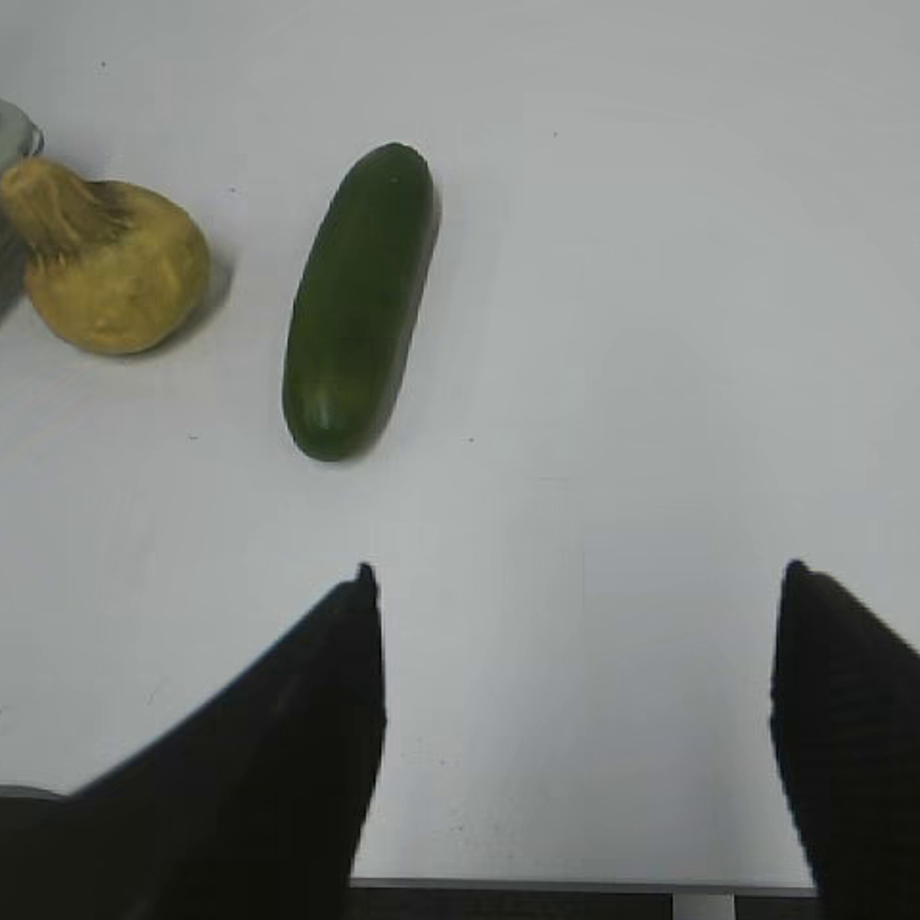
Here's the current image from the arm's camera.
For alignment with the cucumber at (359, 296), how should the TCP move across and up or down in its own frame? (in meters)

Move the gripper 0.088 m left and 0.042 m down.

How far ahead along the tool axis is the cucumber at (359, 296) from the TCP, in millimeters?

Close to 290 mm.

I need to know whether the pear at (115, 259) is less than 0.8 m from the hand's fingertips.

Yes

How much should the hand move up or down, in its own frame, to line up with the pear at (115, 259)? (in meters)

For the arm to point straight at the pear at (115, 259), its up/down shift in gripper coordinates is 0.025 m down.

